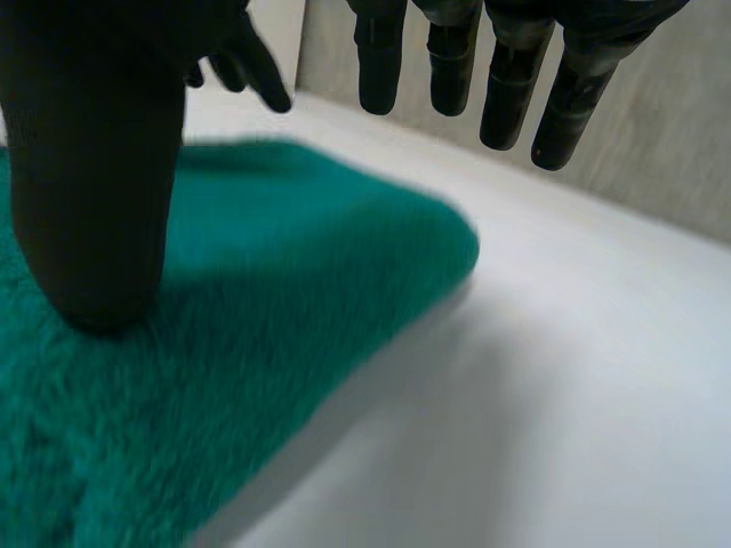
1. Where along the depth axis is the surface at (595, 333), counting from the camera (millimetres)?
It's about 283 mm away.
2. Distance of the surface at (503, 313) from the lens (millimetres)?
Approximately 286 mm.
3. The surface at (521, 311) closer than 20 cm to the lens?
No
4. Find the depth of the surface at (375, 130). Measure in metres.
0.673 m or so.
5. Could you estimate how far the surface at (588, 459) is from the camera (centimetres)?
About 21.0 cm from the camera.
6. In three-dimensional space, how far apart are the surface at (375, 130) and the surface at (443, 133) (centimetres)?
Straight line: 10.9 cm.
